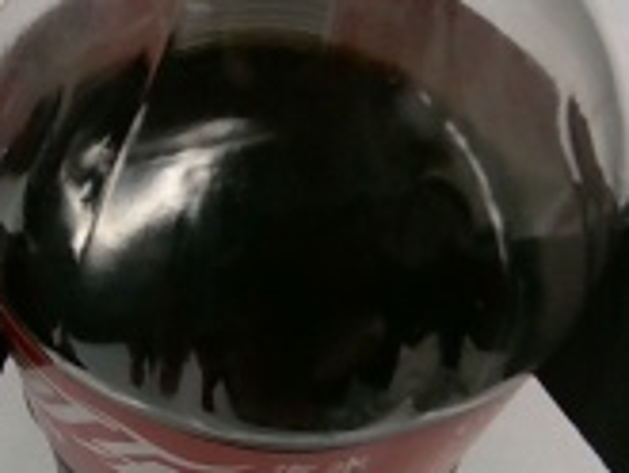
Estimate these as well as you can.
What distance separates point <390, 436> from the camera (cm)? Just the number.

7.8

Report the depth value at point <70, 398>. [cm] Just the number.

7.8

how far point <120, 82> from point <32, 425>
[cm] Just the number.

13.6

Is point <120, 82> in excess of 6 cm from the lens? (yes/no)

yes

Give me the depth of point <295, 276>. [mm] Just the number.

71

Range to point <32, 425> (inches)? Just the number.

7.3

